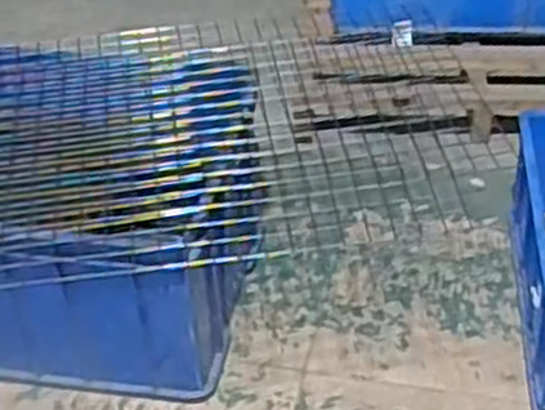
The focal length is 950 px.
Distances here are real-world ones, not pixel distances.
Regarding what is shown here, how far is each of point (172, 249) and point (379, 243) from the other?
56.4cm

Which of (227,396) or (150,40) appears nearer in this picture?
(227,396)

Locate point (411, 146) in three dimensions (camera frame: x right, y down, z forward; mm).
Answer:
(264, -111, 1799)

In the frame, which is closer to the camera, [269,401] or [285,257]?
[269,401]

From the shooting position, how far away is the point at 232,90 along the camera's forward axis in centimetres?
161.9

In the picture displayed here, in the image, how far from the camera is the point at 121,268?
4.442 ft

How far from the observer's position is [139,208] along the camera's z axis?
1.379m

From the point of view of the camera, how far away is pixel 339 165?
178.3 centimetres

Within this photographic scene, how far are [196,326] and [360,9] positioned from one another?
35.69 inches

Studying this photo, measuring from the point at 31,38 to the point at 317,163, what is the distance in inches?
37.66

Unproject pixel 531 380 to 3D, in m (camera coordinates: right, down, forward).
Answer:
(0.408, 0.277, 1.477)

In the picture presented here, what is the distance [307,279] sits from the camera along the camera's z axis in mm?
1723

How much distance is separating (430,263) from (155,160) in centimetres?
57.2

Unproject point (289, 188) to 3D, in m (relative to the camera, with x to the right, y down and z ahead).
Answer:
(0.032, -0.030, 1.764)

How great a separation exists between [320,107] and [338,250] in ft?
1.057

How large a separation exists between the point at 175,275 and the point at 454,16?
1019 millimetres

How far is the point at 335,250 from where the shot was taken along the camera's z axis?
5.809 feet

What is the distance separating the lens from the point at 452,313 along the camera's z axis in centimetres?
163.3

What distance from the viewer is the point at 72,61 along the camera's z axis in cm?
168.7

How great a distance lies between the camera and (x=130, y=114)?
5.108ft

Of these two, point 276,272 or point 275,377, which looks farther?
point 276,272
